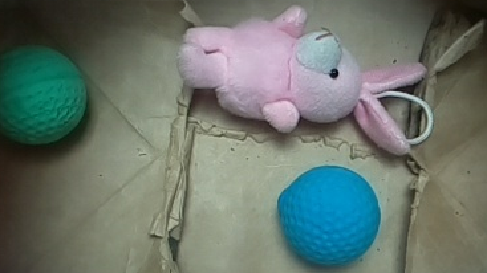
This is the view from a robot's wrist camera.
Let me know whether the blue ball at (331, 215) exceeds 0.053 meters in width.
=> no
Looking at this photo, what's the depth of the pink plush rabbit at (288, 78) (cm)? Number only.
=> 18.0
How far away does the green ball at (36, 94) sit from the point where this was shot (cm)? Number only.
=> 17.0
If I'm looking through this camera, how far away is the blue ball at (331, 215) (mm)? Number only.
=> 174
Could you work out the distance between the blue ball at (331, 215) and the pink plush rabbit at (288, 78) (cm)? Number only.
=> 5.8
